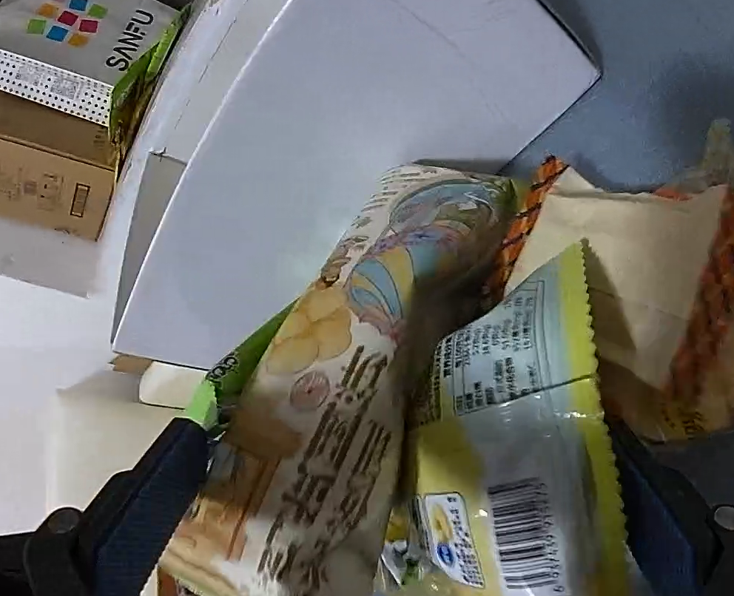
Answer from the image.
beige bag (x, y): (304, 447)
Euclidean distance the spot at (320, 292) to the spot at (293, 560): 72 mm
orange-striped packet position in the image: (718, 313)
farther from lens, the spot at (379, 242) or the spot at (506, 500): the spot at (379, 242)
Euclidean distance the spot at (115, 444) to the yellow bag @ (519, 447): 1336 mm
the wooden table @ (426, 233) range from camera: not in view
